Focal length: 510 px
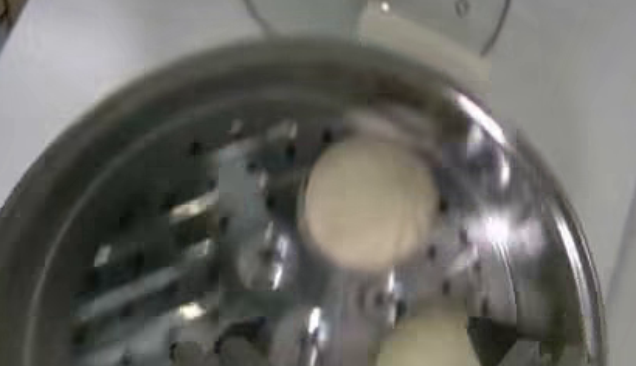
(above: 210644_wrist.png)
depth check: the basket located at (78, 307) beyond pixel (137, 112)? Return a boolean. True
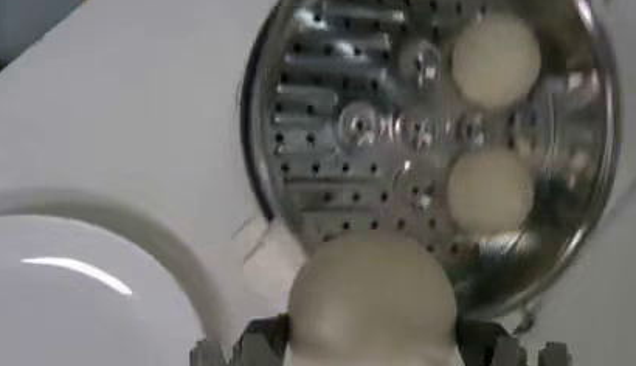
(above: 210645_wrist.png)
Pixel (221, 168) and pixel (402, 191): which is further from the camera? The farther one is pixel (221, 168).
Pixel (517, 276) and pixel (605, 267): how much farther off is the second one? About 22.7 centimetres.
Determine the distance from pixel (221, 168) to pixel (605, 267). 47.8 centimetres
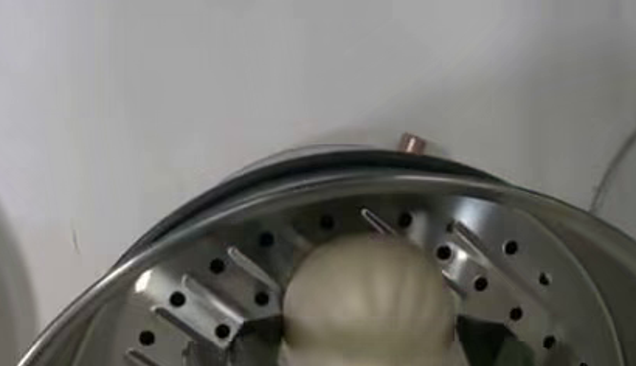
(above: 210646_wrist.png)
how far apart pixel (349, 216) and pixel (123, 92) I get 20.7 centimetres.
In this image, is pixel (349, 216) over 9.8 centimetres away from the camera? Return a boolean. True
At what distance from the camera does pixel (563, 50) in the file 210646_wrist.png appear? 37.5 centimetres, roughly.
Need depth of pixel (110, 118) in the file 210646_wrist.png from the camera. Depth: 35.4 centimetres.
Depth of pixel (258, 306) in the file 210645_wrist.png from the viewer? Roughly 53.8 centimetres from the viewpoint.
